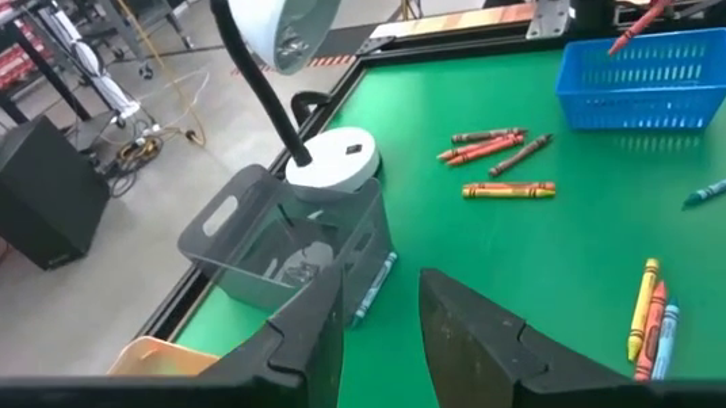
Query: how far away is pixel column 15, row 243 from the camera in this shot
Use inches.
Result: Around 82.9 in
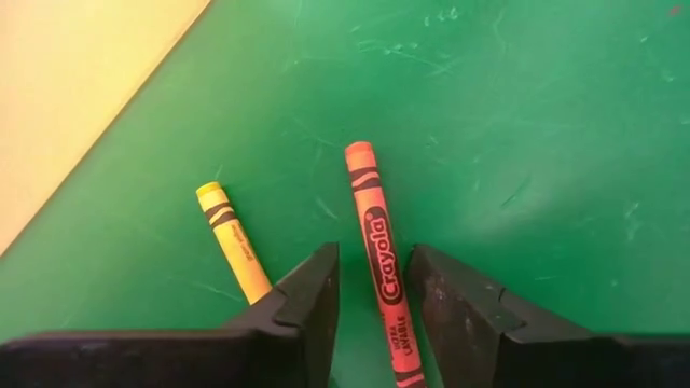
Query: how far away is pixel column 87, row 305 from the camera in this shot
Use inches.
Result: Around 5.1 in
